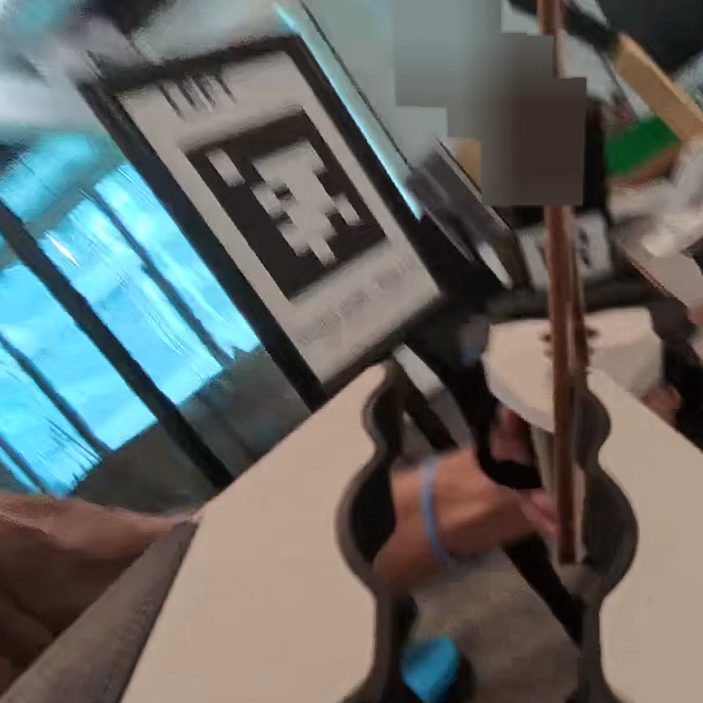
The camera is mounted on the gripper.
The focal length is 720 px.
How far does the camera sit from the spot at pixel x=624, y=514?

The spot at pixel x=624, y=514 sits about 87 mm away.

What distance separates the spot at pixel x=694, y=8 from the camera?

The camera is 3491 mm from the spot at pixel x=694, y=8.

How far back from the lens is the spot at pixel x=617, y=473?

The depth is 95 mm.

Work out how far the spot at pixel x=694, y=8 is from the spot at pixel x=133, y=586.

The distance is about 4166 mm.

depth of the spot at pixel x=133, y=586

That's 88 mm.

200 mm — is the spot at pixel x=327, y=688 closer than that to the camera? (Y/N)

Y

distance from the spot at pixel x=624, y=514 to the spot at pixel x=327, y=688?

Straight line: 44 mm.

